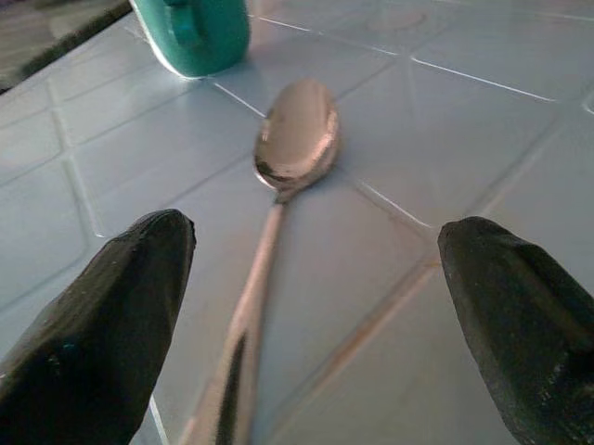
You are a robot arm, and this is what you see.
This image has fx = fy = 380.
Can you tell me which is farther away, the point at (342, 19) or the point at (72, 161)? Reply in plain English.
The point at (342, 19).

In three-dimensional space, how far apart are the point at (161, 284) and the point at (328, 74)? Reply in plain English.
It's about 0.194 m.

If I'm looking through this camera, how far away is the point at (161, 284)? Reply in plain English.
I'd say 0.077 m.

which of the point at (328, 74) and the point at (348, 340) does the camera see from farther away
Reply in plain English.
Probably the point at (328, 74).

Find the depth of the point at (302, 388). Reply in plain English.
It's about 0.095 m away.

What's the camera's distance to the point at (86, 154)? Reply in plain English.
Approximately 0.217 m.

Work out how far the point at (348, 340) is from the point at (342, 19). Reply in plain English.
roughly 0.297 m

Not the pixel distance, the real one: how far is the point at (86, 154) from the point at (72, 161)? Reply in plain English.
The distance is about 0.009 m.

